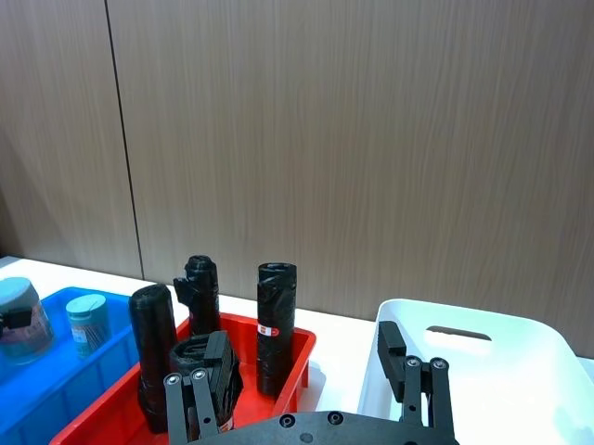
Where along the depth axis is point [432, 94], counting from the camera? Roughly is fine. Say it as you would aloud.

Four hundred ninety-one millimetres

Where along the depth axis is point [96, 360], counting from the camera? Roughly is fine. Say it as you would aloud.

Four hundred thirteen millimetres

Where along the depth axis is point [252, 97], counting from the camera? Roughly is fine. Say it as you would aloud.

Five hundred sixty-seven millimetres

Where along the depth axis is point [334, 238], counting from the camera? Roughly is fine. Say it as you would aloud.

Five hundred ninety-seven millimetres

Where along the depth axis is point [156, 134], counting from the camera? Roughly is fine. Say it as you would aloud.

Six hundred thirty-six millimetres

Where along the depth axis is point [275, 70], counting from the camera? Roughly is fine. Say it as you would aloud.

Five hundred forty-four millimetres

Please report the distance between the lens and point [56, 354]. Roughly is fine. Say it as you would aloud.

Five hundred twenty millimetres

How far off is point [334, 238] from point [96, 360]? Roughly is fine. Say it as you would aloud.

Three hundred sixty-eight millimetres

